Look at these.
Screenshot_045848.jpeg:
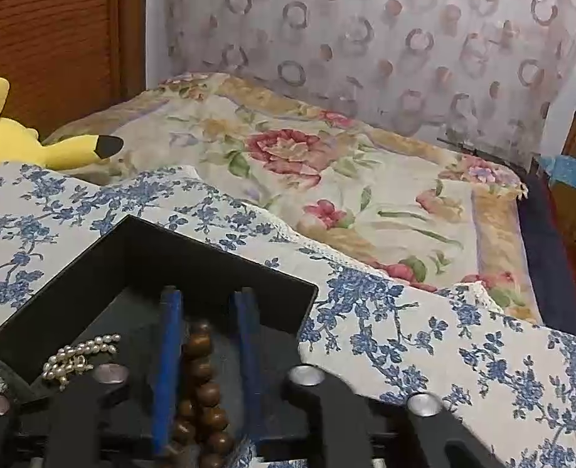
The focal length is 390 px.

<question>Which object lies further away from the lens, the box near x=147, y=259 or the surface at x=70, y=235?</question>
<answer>Probably the surface at x=70, y=235.</answer>
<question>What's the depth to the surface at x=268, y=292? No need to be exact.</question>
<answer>Estimated at 22 cm.</answer>
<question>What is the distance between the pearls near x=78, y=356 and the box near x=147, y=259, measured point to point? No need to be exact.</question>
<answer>The distance is about 8 cm.</answer>
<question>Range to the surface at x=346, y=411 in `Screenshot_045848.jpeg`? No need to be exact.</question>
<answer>Its depth is about 7 cm.</answer>
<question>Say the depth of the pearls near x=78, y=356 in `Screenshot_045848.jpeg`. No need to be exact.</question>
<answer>About 19 cm from the camera.</answer>
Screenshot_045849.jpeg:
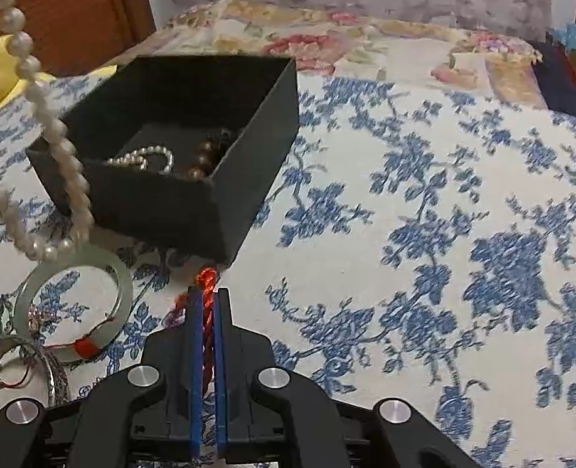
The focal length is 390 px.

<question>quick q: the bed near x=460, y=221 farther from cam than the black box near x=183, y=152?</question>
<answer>No.</answer>
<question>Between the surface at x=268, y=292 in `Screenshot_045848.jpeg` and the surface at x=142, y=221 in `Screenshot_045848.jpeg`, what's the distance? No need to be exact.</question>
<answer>Looks like 9 cm.</answer>
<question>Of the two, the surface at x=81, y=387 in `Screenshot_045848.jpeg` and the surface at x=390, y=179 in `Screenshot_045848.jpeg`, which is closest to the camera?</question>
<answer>The closer one is the surface at x=81, y=387 in `Screenshot_045848.jpeg`.</answer>
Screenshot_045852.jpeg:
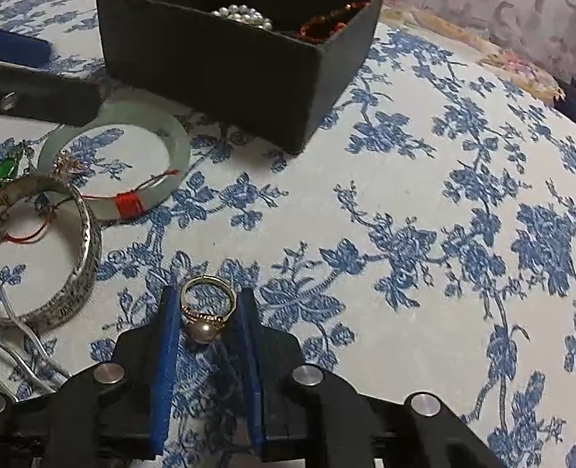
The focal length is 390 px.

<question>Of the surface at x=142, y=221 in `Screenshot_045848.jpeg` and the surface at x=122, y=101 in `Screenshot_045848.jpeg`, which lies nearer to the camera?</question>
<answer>Pretty sure it's the surface at x=142, y=221 in `Screenshot_045848.jpeg`.</answer>
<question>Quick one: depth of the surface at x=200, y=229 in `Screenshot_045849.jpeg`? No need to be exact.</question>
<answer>Depth: 18 cm.</answer>
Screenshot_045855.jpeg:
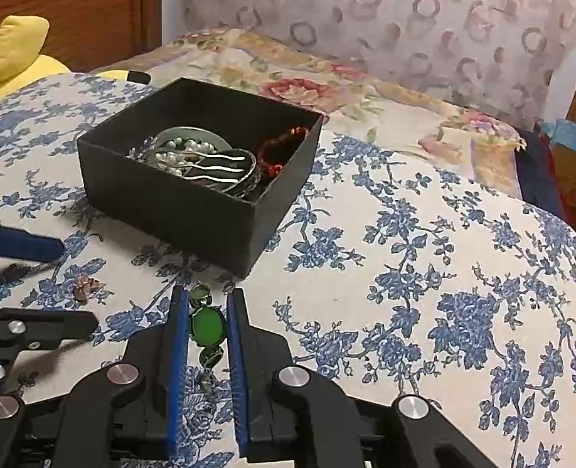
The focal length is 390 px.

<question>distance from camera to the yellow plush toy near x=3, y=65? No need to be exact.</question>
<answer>That's 50 cm.</answer>
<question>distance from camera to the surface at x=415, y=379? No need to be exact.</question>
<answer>That's 20 cm.</answer>
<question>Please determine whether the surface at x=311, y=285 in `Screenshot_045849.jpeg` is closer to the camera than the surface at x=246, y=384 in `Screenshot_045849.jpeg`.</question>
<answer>No.</answer>
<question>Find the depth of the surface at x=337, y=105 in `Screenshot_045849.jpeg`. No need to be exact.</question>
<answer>Estimated at 29 cm.</answer>
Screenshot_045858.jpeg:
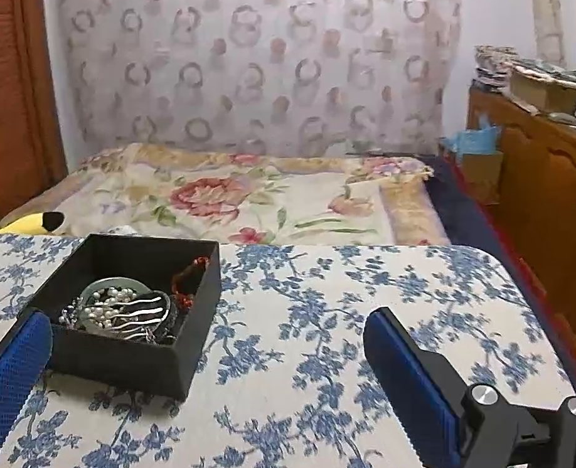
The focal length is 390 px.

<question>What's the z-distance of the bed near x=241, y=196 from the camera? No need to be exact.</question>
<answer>That's 121 cm.</answer>
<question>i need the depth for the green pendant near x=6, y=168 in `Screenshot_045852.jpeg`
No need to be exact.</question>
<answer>It's about 14 cm away.</answer>
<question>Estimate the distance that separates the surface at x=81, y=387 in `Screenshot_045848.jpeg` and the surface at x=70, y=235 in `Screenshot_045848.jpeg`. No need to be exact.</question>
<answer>~26 cm</answer>
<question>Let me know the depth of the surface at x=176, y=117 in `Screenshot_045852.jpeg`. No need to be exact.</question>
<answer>It's roughly 19 cm from the lens.</answer>
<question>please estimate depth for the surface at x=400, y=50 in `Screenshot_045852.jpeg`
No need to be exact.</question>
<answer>That's 28 cm.</answer>
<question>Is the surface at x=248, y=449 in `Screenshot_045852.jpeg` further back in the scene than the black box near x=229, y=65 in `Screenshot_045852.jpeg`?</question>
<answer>No.</answer>
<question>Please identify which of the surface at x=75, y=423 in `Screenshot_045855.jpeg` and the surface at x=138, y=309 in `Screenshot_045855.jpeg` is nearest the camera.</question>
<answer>Going with the surface at x=75, y=423 in `Screenshot_045855.jpeg`.</answer>
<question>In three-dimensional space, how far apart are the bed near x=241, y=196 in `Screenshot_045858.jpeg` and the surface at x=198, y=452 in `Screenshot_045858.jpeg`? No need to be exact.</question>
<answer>It's about 103 cm.</answer>
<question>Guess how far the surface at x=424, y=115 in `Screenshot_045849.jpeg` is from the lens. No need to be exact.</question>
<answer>Somewhere near 28 cm.</answer>
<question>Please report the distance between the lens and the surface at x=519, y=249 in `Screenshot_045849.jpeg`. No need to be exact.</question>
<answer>Looks like 19 cm.</answer>
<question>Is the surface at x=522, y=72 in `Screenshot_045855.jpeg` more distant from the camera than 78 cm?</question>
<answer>Yes.</answer>
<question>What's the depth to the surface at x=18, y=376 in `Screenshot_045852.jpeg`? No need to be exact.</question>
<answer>I'd estimate 10 cm.</answer>
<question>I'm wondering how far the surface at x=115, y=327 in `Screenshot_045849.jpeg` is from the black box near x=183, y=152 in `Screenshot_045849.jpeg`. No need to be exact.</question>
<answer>Just about 14 cm.</answer>
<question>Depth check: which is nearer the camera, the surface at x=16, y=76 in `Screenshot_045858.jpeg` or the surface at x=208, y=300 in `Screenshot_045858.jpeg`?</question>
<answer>the surface at x=208, y=300 in `Screenshot_045858.jpeg`</answer>
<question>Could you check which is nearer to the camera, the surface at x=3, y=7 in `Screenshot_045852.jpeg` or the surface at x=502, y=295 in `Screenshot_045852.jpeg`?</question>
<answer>The surface at x=502, y=295 in `Screenshot_045852.jpeg` is in front.</answer>
